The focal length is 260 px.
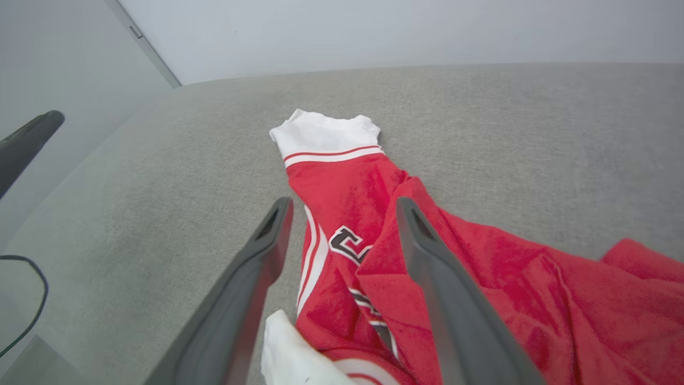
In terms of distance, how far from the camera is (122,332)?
0.779 feet

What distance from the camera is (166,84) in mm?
845

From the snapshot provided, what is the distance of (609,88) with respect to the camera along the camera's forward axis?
27.6cm

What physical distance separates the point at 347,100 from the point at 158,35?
0.742 m

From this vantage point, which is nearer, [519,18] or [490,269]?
[490,269]

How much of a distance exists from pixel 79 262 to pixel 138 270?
0.357 feet

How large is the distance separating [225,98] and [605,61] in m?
0.685

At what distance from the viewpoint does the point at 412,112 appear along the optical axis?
0.314 meters

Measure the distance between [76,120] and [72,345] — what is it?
2.173ft

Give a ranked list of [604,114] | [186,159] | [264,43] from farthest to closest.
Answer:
[264,43], [186,159], [604,114]

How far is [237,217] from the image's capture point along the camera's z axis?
0.900 ft

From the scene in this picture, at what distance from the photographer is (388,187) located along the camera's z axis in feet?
0.723

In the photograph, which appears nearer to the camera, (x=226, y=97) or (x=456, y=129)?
(x=456, y=129)

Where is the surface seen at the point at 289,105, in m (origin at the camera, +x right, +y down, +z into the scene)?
(-0.078, -0.129, 0.396)

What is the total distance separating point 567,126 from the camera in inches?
9.78

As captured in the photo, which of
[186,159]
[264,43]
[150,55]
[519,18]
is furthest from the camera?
[150,55]

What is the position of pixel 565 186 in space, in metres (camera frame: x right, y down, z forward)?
(0.184, -0.002, 0.208)

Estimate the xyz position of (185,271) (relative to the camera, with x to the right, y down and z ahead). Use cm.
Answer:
(-15.4, 8.1, 25.5)

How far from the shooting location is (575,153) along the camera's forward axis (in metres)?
0.227

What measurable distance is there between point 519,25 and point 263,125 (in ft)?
1.550

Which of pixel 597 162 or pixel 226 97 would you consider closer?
pixel 597 162

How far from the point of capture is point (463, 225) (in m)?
0.191

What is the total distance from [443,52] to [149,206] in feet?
1.877
